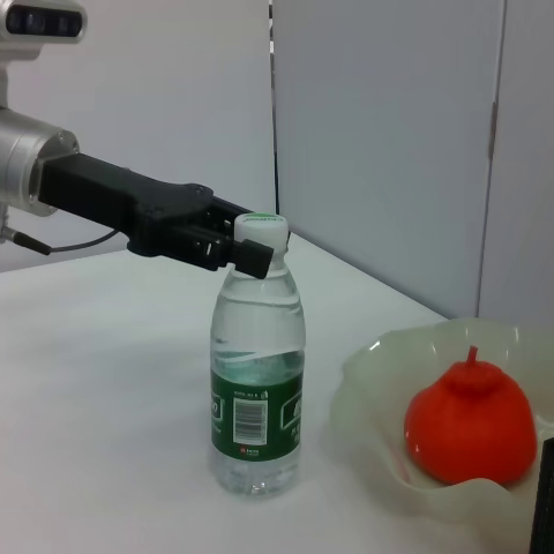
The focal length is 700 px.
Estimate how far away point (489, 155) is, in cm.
60.2
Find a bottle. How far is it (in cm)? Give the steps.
Position in the image: (257, 335)
Edges: (257, 495), (259, 214)
Span in pixels = √((259 − 257)² + (495 − 214)²) = 281 px
Physical span ≈ 18.7 cm
Depth = focal length × physical span / span in pixels = 700 × 18.7 / 281 = 46.6 cm
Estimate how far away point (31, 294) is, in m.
0.767
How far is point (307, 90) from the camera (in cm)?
85.2
